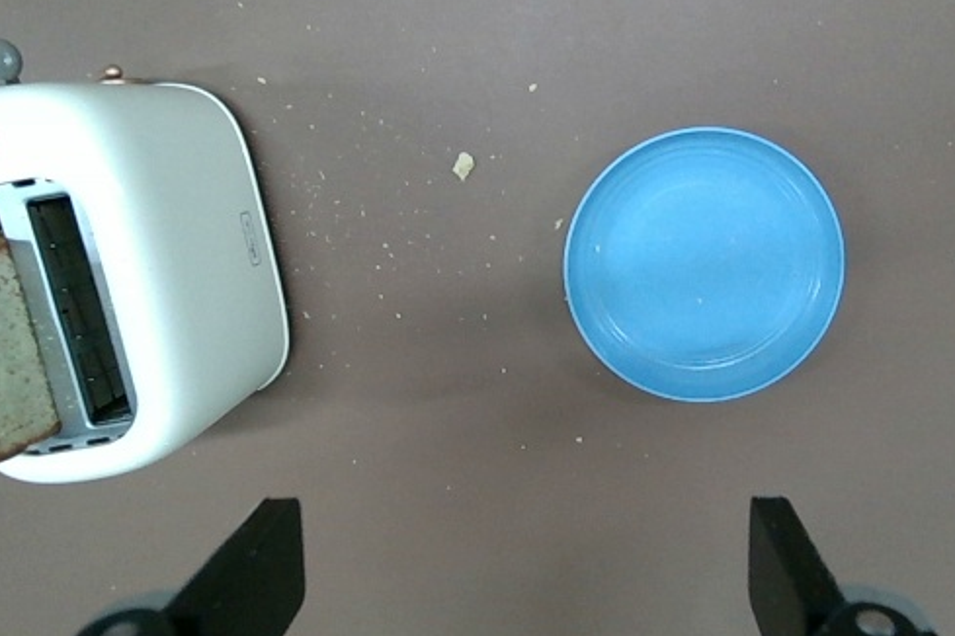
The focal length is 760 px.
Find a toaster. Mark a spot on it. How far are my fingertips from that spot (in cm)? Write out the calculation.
Where the fingertips would meet: pixel (528, 512), depth ≈ 16.4 cm
Toaster: pixel (116, 184), depth ≈ 39.6 cm
Forward = object depth - fingertip depth = 39.6 - 16.4 = 23.2 cm
Right of the fingertips ≈ -23.3 cm
Down from the fingertips ≈ -8.5 cm
Distance = √(forward² + right² + down²) = √(23.2² + (-23.3)² + (-8.5)²) = 34.0 cm
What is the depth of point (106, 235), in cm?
39.6
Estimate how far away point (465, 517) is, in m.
0.592
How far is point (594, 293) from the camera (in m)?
0.553
